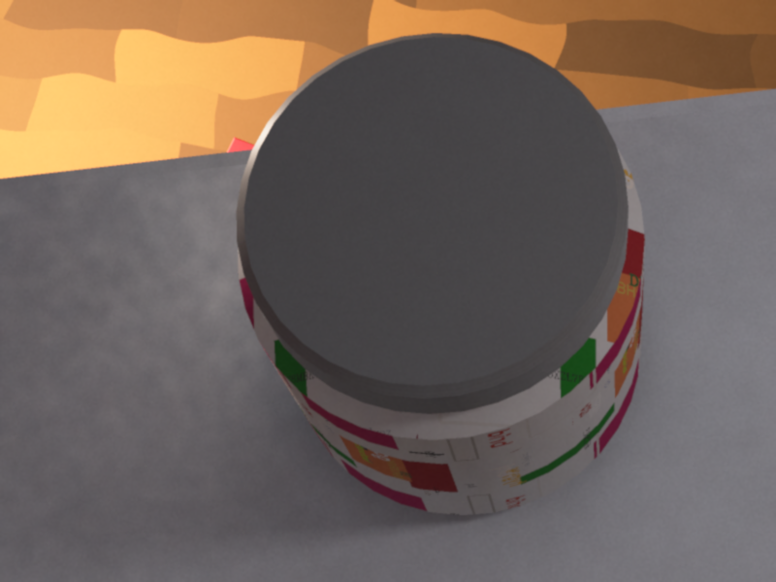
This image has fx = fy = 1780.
farther target (point <201, 146>, the jar at <446, 270>)	Point <201, 146>
point <348, 242> camera distance	351 mm
point <671, 234> depth (from camera)	444 mm
